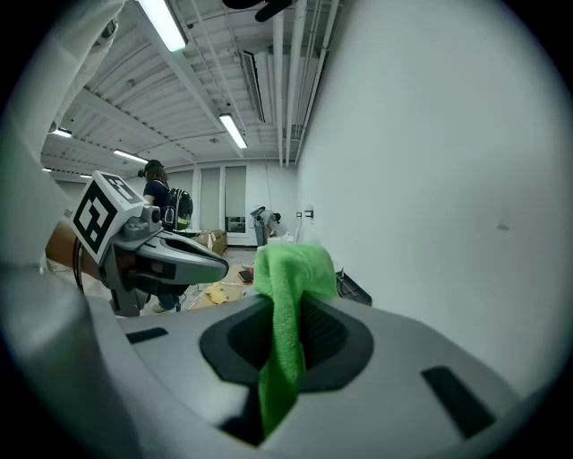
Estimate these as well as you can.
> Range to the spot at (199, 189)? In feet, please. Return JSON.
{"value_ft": 11.7}
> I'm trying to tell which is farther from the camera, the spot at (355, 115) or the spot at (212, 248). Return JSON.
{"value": "spot at (212, 248)"}
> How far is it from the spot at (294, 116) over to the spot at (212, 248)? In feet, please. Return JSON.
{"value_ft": 9.3}
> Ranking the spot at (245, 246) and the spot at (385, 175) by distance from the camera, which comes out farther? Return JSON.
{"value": "spot at (245, 246)"}
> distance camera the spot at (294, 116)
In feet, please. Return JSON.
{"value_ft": 5.8}
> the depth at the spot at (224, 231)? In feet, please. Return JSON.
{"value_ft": 11.1}
